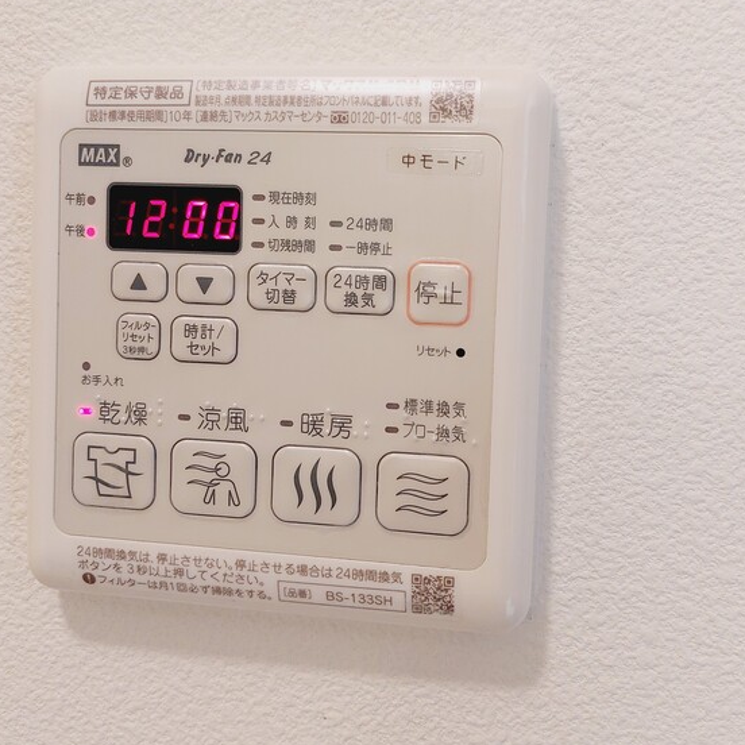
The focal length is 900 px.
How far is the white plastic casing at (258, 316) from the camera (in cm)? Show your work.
Edges: (287, 70), (287, 609)
Physical size ≈ 12.1 cm
Size in pixels = 609 − 70 = 539 px
Distance from the camera = focal length × physical size ÷ size in pixels = 900 × 12.1 ÷ 539 = 20.2 cm
